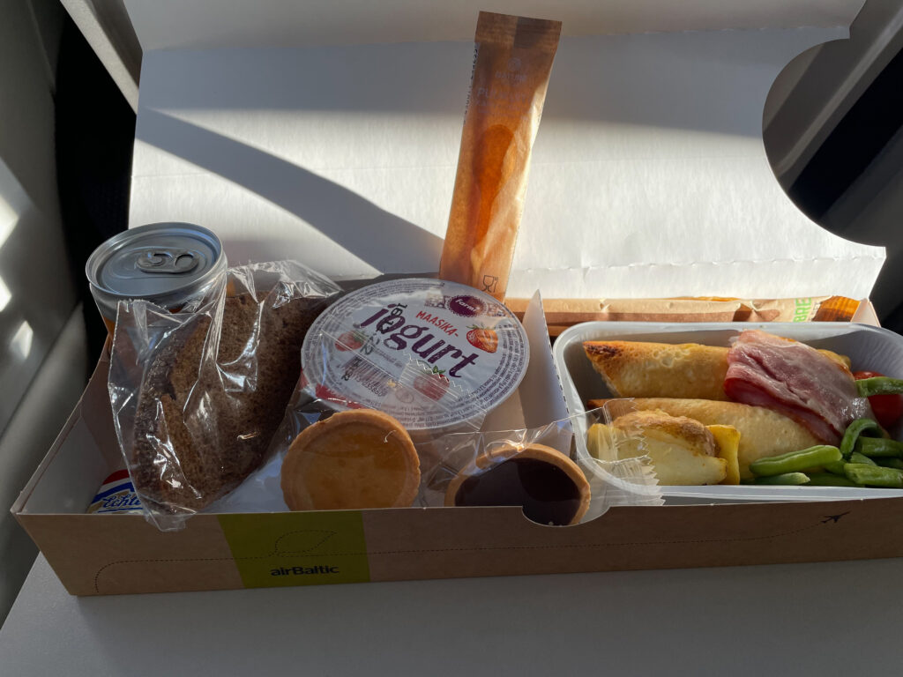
bigger one? the yogurt foil lid located at (416,352) vs the chocolate-filled tartlet
1: the yogurt foil lid 2: the chocolate-filled tartlet
1: the yogurt foil lid
Which one is less deep in the scene, the chocolate-filled tartlet or the yogurt foil lid located at (416,352)?
1: the yogurt foil lid 2: the chocolate-filled tartlet
2: the chocolate-filled tartlet
Now find how far the clear plastic bread wrap located at (210,383) is from the bacon slice located at (793,383).
1: 59 mm 2: 117 mm 3: 232 mm
3: 232 mm
